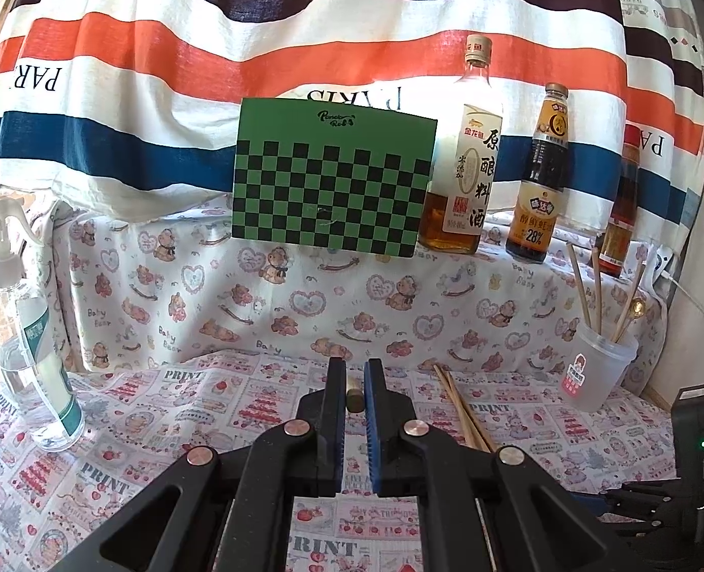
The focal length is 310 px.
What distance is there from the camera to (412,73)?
304 mm

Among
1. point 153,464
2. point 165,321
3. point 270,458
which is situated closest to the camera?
point 270,458

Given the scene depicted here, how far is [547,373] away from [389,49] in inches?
19.25

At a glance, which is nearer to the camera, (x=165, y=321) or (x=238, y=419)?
(x=238, y=419)

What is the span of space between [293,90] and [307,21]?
0.299 ft

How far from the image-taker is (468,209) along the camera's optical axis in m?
0.306

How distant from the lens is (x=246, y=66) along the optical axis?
0.281 m

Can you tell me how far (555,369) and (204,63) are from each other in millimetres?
612

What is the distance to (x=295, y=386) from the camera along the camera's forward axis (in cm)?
30.5

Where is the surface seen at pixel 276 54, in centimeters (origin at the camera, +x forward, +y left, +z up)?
(26.3, 8.2, 25.1)

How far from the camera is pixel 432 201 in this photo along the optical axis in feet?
1.029

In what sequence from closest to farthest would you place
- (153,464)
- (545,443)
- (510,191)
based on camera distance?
(153,464)
(545,443)
(510,191)

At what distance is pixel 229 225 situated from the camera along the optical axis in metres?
0.299

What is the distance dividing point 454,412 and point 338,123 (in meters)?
0.298

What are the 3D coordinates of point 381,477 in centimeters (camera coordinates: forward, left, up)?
(6.2, -0.7, -4.4)

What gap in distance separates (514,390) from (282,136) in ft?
1.245

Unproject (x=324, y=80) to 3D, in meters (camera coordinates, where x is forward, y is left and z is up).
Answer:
(0.318, 0.033, 0.250)

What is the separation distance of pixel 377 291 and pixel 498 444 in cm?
19.9

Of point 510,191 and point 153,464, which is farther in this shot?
point 510,191

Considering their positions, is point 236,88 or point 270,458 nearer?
point 270,458

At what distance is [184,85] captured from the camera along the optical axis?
259 millimetres

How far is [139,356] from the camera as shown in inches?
13.56

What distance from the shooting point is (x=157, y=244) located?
0.955ft
